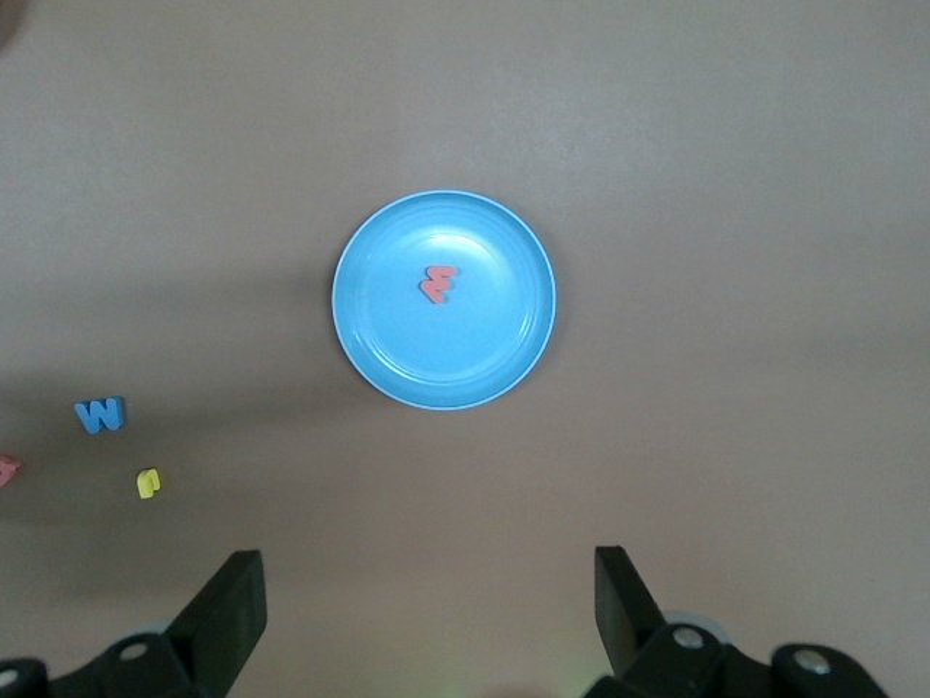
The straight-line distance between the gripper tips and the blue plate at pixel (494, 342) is 0.371 m.
